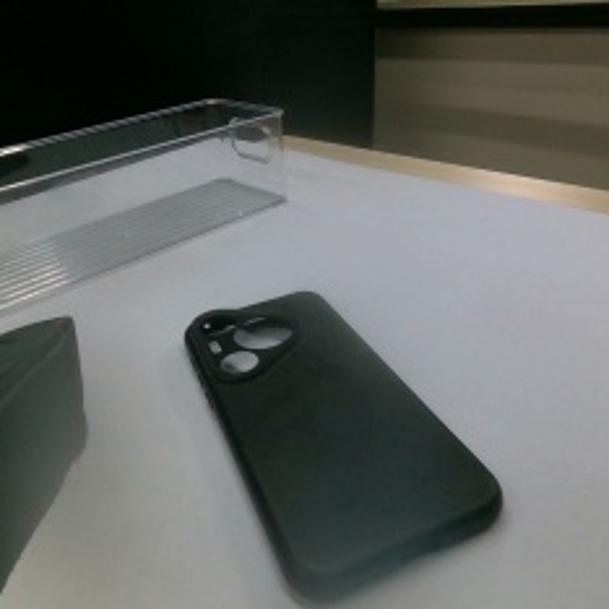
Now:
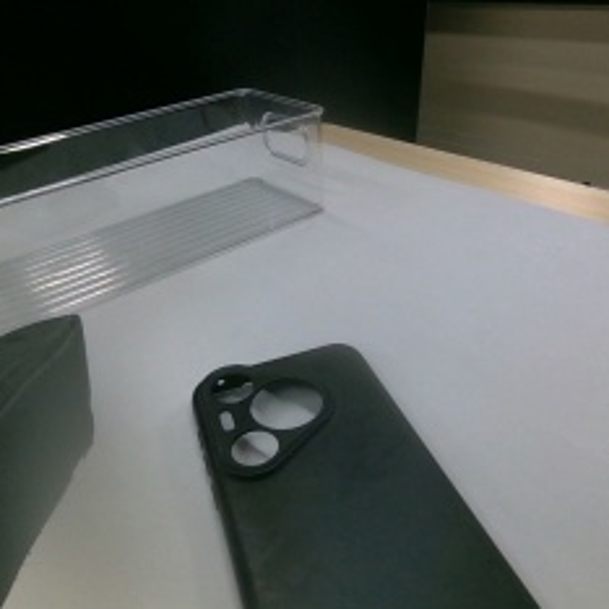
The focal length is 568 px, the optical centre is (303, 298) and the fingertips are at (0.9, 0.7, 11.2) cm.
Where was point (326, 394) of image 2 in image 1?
[295, 327]
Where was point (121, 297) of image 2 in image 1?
[113, 276]
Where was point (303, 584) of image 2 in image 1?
[289, 463]
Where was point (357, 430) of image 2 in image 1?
[323, 346]
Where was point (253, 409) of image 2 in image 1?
[236, 338]
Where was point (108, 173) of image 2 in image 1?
[101, 164]
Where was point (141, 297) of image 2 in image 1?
[132, 275]
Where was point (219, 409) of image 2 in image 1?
[208, 340]
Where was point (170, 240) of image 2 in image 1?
[154, 227]
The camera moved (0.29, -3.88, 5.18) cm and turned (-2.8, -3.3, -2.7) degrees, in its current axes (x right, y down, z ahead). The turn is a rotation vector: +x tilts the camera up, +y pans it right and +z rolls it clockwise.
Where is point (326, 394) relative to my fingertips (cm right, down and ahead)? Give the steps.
Match in image 1: (295, 327)
Lens distortion: small
Corrected for the turn = (295, 327) rotated by (2.8, 3.3, 2.7) degrees = (327, 300)
Parallax in y = 300 − 394 = -94 px
Pixels from centre = 300 − 298 = 2 px
Depth = (focal length × move down − pixels from centre × move ahead) ÷ parallax = (568 × (-3.88) − 2 × 5.18) ÷ (-94) = (-2203.84 − 10.36) ÷ (-94) = -2214.2 ÷ (-94) = 23.6 cm
Right of the camera = (x − centre x) × depth ÷ focal length = (326 − 303) × 23.6 ÷ 568 = 1.0 cm
Down from the camera = (y − centre y) × depth ÷ focal length = (394 − 298) × 23.6 ÷ 568 = 4.0 cm
From the fingertips = (right, down, depth) − fingertips = (1.0, 4.0, 23.6) − (0.9, 0.7, 11.2) = (0.1, 3.3, 12.4) cm
Would the fingertips close on that exact spot? no
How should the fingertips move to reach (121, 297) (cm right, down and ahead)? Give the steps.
Match in image 1: (113, 276)
Lens distortion: small
Corrected for the turn = (113, 276) rotated by (2.8, 3.3, 2.7) degrees = (150, 241)
Parallax in y = 241 − 297 = -56 px
Pixels from centre = 241 − 298 = -57 px
Depth = (focal length × move down − pixels from centre × move ahead) ÷ parallax = (568 × (-3.88) − (-57) × 5.18) ÷ (-56) = (-2203.84 − (-295.26)) ÷ (-56) = -1908.58 ÷ (-56) = 34.1 cm
Right of the camera = (x − centre x) × depth ÷ focal length = (121 − 303) × 34.1 ÷ 568 = -10.9 cm
Down from the camera = (y − centre y) × depth ÷ focal length = (297 − 298) × 34.1 ÷ 568 = -0.1 cm
From the fingertips = (right, down, depth) − fingertips = (-10.9, -0.1, 34.1) − (0.9, 0.7, 11.2) = (-11.8, -0.8, 22.9) cm
Would the fingertips close on that exact spot? no
